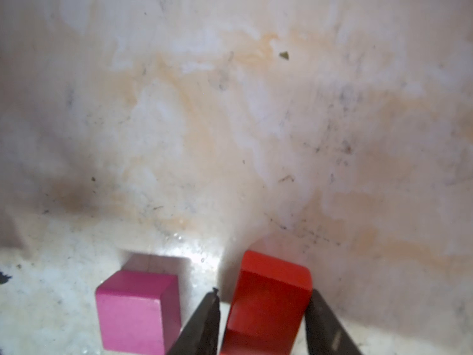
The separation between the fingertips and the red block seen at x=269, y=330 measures 9mm.
